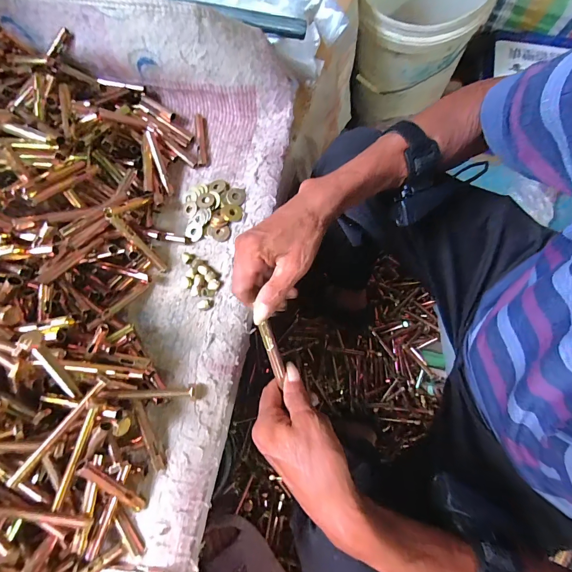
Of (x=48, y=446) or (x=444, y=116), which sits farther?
(x=444, y=116)

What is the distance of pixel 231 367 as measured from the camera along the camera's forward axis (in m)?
0.37

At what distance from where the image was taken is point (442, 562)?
245mm

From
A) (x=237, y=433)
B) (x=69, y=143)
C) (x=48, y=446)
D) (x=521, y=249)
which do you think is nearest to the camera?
(x=48, y=446)

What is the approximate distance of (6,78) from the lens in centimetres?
40.1

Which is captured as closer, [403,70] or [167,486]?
[167,486]

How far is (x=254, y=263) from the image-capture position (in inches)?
11.92

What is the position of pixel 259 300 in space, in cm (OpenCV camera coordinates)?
(-2.5, 1.4, 30.6)

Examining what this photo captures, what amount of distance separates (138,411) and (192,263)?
180mm

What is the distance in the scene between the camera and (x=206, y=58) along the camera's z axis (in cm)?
41.0

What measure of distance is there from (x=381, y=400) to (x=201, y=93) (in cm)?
74.6

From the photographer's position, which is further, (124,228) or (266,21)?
(266,21)

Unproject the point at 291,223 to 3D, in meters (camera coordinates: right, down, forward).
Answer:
(0.005, -0.060, 0.308)

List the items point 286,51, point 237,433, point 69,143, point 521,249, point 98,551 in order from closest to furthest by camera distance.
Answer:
point 98,551
point 69,143
point 521,249
point 286,51
point 237,433

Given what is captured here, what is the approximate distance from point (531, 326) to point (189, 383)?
35.2cm

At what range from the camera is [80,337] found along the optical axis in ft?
1.11

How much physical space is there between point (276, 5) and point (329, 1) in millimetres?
86

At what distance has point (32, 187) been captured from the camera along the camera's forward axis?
1.110 ft

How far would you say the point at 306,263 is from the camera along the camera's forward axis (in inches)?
11.94

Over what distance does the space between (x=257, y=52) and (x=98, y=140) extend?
24.5 cm

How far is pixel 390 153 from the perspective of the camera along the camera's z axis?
0.34m

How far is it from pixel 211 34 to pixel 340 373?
0.70 metres

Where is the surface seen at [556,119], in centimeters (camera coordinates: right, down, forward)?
(22.8, -14.1, 27.1)
